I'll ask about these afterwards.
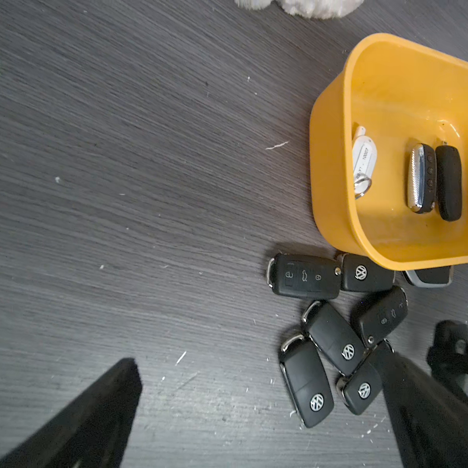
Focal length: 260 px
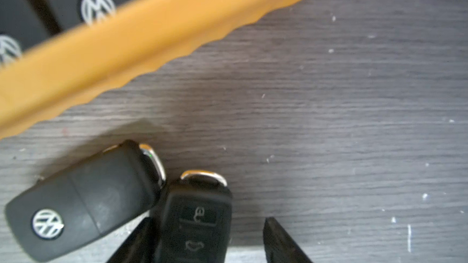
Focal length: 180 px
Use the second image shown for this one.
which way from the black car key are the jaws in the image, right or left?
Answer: right
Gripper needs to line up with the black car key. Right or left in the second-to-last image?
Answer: right
